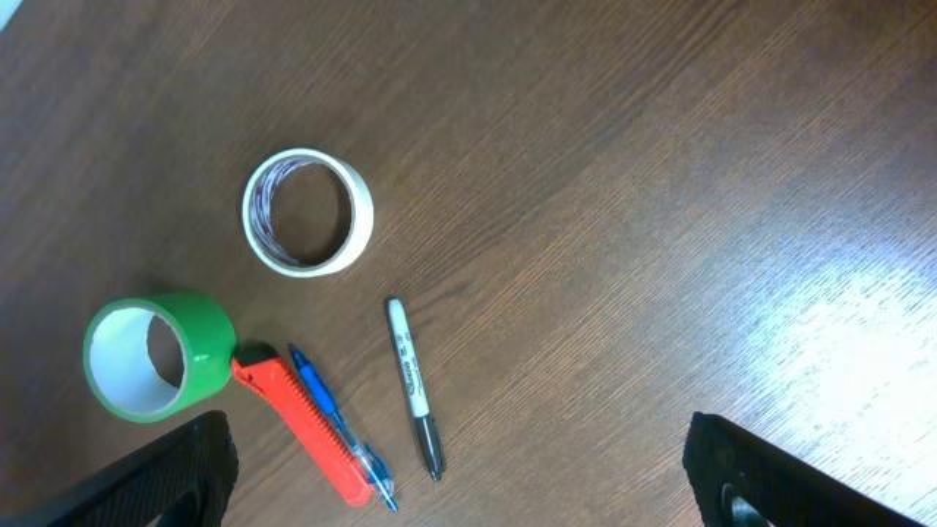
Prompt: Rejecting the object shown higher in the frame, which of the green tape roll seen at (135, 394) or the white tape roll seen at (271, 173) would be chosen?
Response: the green tape roll

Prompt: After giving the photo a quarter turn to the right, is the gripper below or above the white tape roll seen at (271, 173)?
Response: below

